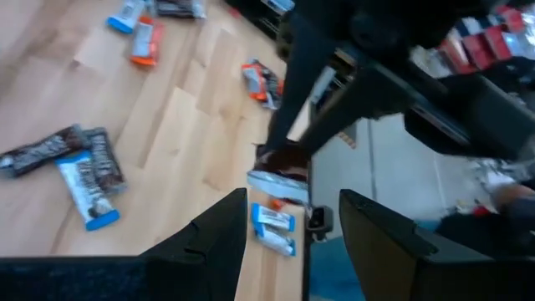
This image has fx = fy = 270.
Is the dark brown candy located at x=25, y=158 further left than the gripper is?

yep

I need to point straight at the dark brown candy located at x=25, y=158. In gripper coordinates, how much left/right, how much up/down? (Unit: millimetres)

267 mm to the left / 45 mm down

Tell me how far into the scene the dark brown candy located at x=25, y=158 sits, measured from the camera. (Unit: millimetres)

around 280 mm

